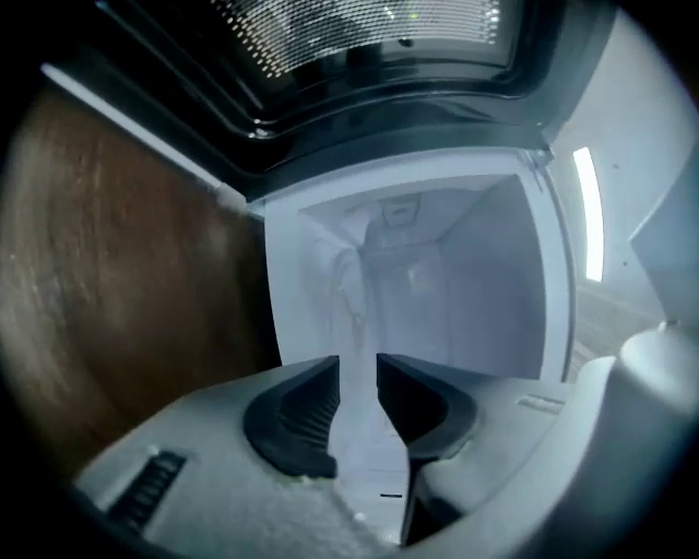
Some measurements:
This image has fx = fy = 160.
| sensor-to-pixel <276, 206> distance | 0.125m |
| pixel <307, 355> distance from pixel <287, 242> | 0.091m |
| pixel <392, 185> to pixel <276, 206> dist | 0.094m |
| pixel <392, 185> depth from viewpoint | 0.106m |
